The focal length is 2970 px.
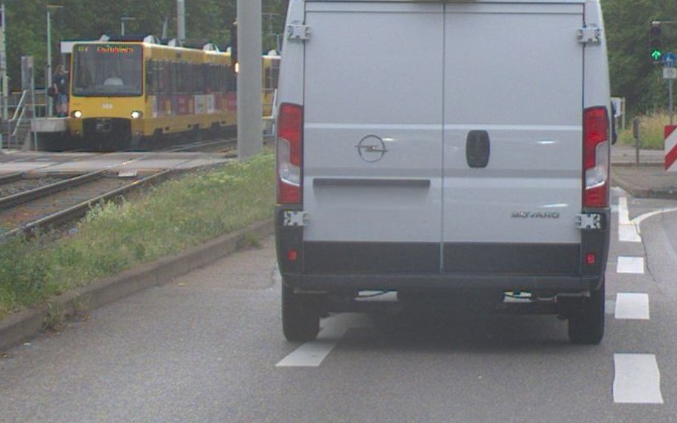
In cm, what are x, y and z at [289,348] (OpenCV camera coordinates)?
(-30, 85, 1844)

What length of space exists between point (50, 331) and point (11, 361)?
1.16 m

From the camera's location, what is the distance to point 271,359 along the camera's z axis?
57.9ft

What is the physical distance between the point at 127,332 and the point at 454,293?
3.32 meters

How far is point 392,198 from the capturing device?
17.2 meters

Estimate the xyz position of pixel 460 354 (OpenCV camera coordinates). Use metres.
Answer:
(0.75, 0.86, 18.16)

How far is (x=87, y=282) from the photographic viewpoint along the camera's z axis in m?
21.7

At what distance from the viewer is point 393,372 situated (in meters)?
17.1

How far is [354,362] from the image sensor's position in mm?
17523

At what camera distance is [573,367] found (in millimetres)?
17183

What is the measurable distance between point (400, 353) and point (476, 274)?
115 cm

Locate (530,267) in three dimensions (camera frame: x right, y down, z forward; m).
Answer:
(1.12, 0.32, 17.20)

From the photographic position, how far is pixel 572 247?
17.1m

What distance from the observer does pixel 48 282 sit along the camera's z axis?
64.4ft

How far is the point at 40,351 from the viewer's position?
59.4 ft
